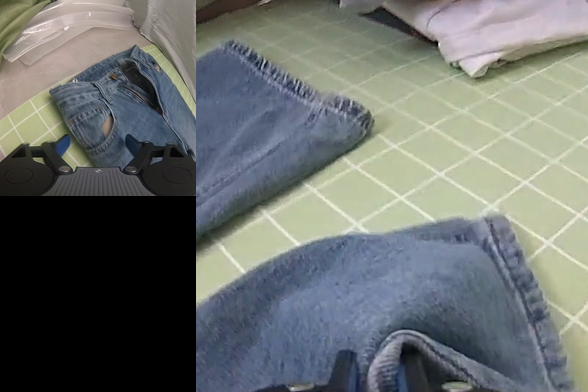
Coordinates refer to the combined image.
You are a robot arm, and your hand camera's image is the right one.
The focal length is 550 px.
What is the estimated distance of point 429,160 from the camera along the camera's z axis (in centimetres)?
39.8

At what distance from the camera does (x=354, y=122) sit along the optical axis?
41.0 centimetres

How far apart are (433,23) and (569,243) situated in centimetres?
25.9

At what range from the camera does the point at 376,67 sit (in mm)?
509

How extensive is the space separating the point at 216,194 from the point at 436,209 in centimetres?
14.6

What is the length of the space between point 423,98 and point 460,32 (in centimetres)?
7.6

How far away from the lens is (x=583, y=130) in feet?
1.41

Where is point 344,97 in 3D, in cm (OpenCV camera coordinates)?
(-3.7, -7.7, 42.6)

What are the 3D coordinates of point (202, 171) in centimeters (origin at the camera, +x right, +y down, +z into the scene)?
(-13.4, -1.8, 37.3)

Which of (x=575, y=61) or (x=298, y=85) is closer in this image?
(x=298, y=85)

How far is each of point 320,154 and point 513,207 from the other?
5.55 inches

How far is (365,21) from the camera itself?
1.963 feet

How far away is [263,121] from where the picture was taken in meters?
0.41

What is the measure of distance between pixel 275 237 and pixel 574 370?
19.6cm

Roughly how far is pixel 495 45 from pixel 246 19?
30.9 centimetres

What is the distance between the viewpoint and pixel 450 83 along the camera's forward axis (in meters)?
0.48

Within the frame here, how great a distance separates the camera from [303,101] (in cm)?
42.7

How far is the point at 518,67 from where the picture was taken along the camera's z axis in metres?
0.51

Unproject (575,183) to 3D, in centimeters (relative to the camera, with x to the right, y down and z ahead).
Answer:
(13.1, -1.0, 37.6)
